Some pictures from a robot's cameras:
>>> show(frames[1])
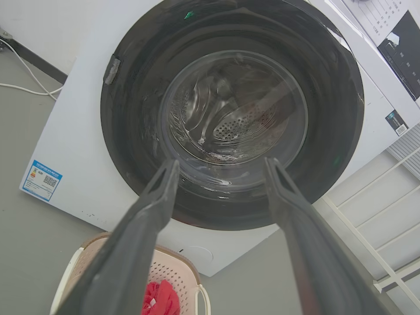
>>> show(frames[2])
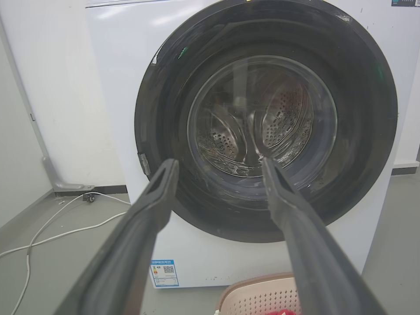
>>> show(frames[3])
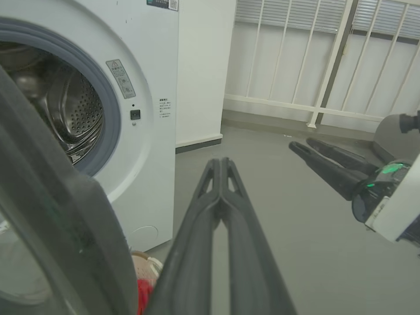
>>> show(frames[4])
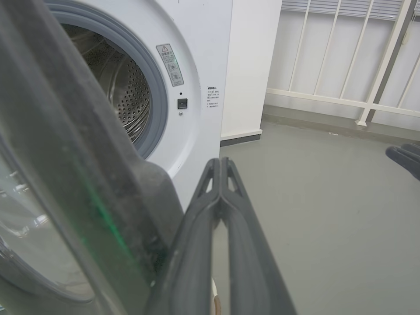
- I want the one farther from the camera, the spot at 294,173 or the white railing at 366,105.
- the white railing at 366,105
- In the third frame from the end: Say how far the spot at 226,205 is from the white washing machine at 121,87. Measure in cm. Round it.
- 32 centimetres
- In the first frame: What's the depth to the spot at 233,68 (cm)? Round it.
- 41 centimetres
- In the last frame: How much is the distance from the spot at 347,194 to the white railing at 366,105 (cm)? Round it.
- 106 centimetres
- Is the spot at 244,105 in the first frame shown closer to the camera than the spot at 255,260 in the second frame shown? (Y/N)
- Y
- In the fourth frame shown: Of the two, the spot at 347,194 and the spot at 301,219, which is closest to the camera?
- the spot at 301,219
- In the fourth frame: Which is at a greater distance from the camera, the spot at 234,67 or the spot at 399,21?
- the spot at 399,21
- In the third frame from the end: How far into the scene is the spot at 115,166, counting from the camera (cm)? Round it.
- 115 centimetres
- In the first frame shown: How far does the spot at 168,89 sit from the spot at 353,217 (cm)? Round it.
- 199 centimetres
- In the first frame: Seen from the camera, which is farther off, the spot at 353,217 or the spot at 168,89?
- the spot at 353,217
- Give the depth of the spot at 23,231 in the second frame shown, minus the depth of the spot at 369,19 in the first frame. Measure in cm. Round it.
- 66 centimetres
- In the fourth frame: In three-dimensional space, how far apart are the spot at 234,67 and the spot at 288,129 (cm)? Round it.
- 76 centimetres
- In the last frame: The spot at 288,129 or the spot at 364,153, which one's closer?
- the spot at 364,153
